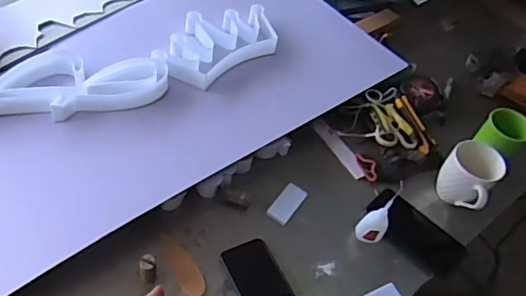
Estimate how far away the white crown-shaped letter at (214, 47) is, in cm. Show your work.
Edges: (158, 59), (261, 5)
Real span ≈ 23.9 cm
Span in pixels = √((261 - 158)² + (59 - 5)²) = 116 px
Focal length ≈ 510 px
Depth = focal length · real span / span in pixels = 510 · 23.9 / 116 = 105.1 cm
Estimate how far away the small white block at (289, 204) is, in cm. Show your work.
Edges: (299, 187), (274, 219)
Real span ≈ 7.3 cm
Span in pixels = √((299 - 274)² + (219 - 187)²) = 41 px
Depth = focal length · real span / span in pixels = 510 · 7.3 / 41 = 90.8 cm
